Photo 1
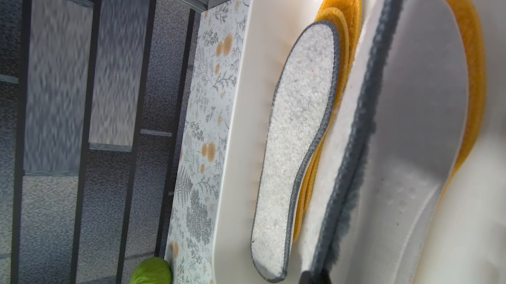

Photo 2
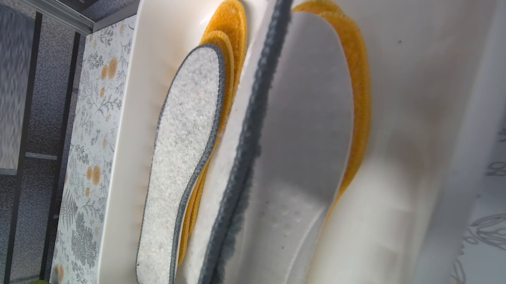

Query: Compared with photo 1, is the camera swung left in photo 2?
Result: no
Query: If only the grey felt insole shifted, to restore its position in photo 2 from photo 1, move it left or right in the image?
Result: left
